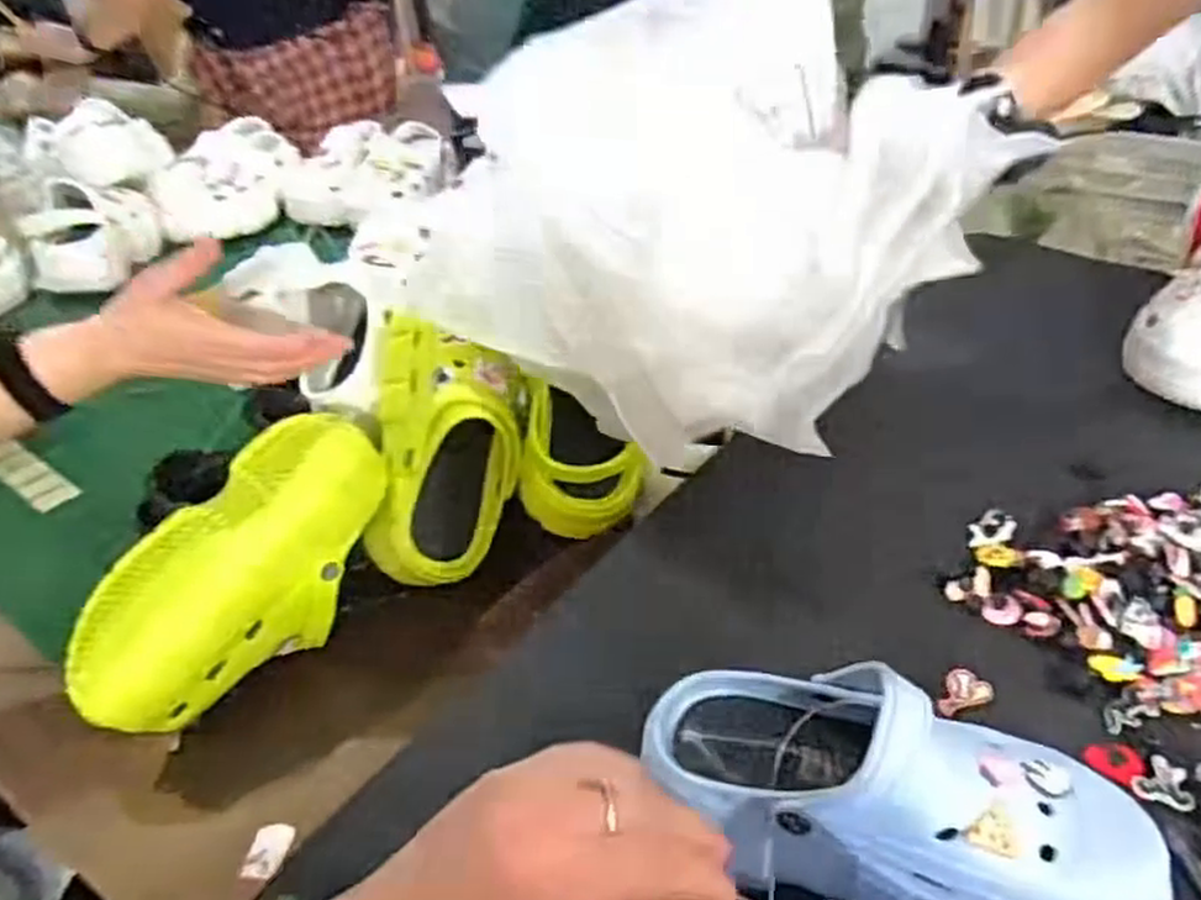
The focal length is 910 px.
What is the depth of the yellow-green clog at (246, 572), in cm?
70.2
